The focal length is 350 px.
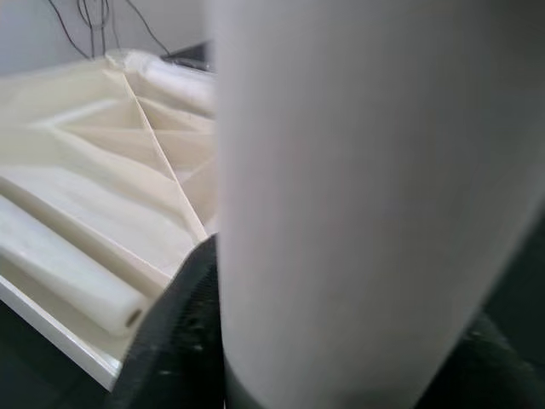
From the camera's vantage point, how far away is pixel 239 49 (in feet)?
0.216

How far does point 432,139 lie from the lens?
60 millimetres

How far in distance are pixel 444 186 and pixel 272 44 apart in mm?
41

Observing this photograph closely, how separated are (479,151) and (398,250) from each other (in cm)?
2.3

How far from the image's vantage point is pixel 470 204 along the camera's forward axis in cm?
6.6

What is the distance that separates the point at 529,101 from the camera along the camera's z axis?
0.056m

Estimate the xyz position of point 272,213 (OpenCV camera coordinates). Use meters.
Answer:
(-0.001, 0.002, 0.070)

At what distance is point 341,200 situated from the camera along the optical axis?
6.5 cm

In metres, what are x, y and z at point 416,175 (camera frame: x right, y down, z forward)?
(0.025, -0.005, 0.063)

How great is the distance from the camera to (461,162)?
6.2 centimetres

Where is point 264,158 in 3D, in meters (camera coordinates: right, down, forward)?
(-0.002, -0.009, 0.068)

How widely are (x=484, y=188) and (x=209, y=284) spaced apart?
0.056 metres

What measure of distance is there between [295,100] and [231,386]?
55 mm

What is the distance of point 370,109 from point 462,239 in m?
0.033

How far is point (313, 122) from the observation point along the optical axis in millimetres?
63

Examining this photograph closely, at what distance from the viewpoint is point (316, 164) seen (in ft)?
0.212

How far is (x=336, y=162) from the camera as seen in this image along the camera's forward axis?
6.4 centimetres
